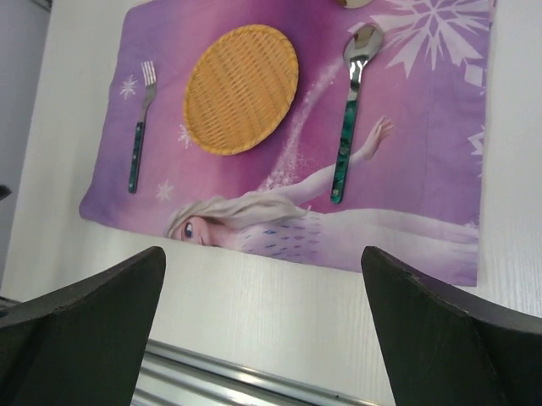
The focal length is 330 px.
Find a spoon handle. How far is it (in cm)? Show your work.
Location: (356, 65)
Edges: (336, 203), (357, 60)
Size in the image = sqrt((357 - 336)^2 + (203 - 60)^2) = 145 px
Physical size: about 16.4 cm
Depth = focal length * physical size / size in the image = 330 * 16.4 / 145 = 37.3 cm
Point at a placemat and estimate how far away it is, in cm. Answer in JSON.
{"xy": [258, 202], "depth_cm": 40.5}
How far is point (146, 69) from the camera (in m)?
0.554
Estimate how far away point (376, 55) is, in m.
0.365
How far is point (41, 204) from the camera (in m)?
0.650
